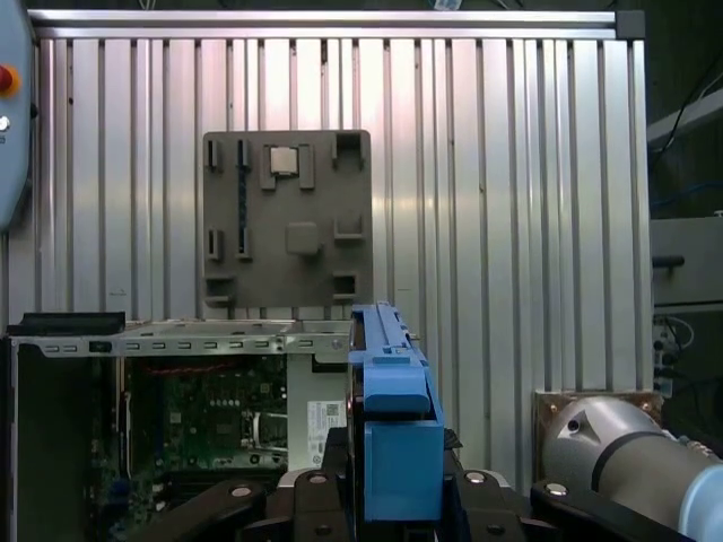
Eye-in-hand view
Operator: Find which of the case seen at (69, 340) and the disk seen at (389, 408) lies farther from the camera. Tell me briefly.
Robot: It would be the case.
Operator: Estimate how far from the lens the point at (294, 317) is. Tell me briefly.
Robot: Looks like 55.9 centimetres.
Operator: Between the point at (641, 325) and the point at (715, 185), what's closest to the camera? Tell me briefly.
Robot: The point at (641, 325) is closer.
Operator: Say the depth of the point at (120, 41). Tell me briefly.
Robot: It's 56.1 centimetres away.
